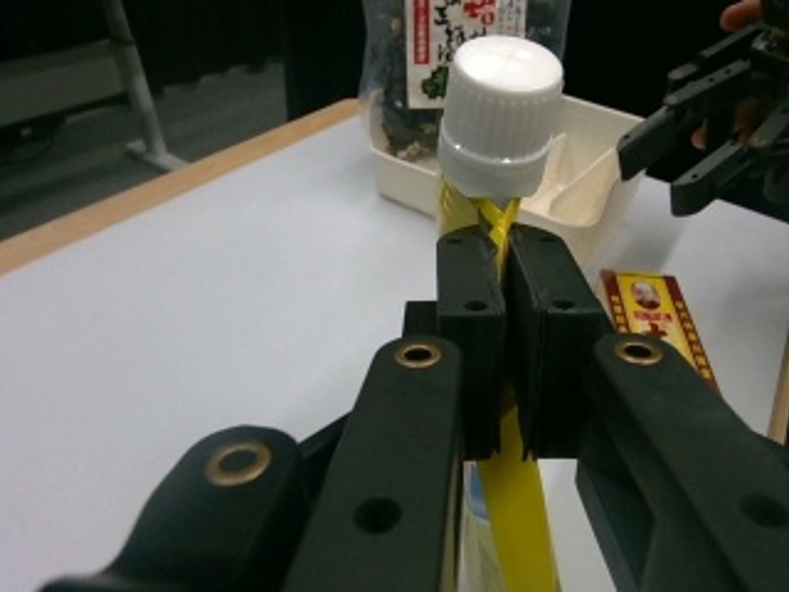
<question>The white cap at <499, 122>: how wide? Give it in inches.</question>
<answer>0.9</answer>
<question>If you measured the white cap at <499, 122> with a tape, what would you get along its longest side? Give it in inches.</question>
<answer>1.2</answer>
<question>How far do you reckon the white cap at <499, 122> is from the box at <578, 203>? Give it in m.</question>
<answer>0.365</answer>
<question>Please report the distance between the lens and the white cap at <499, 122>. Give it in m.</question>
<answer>0.101</answer>
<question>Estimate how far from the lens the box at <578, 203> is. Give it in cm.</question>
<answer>45.2</answer>
